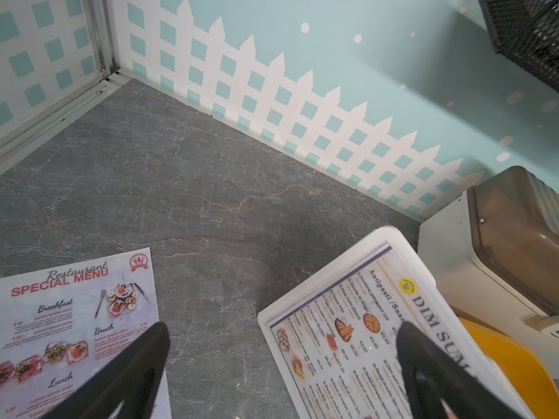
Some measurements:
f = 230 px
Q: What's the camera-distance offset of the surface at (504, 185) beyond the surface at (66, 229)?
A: About 4.4 in
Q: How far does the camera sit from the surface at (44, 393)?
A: About 8.7 in
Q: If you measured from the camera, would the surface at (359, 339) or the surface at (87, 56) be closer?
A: The surface at (359, 339)
